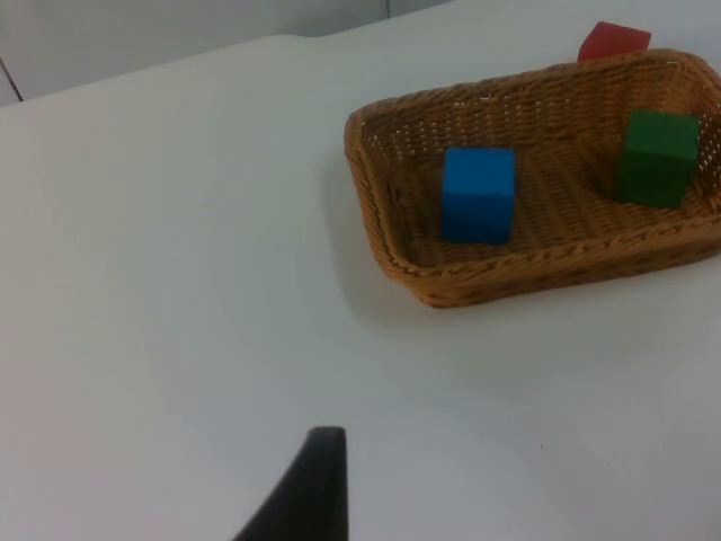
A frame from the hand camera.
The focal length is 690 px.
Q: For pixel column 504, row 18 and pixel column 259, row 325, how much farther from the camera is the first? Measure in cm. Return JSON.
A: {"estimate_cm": 24.1}
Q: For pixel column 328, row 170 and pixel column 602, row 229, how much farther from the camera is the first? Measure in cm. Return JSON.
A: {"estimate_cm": 7.9}
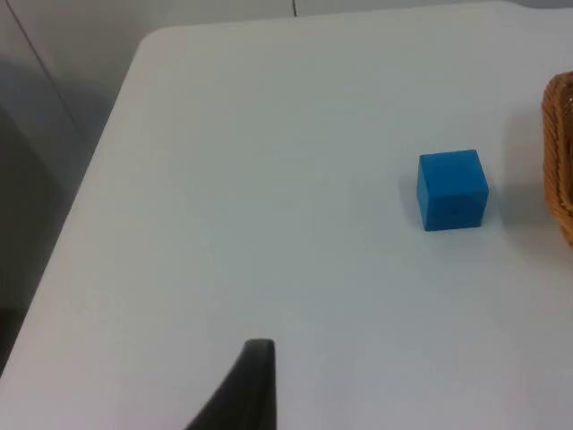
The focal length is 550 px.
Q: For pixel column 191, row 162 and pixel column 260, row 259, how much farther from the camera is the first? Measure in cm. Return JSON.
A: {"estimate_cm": 9.5}
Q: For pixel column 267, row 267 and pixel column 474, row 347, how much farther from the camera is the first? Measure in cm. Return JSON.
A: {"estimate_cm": 7.0}
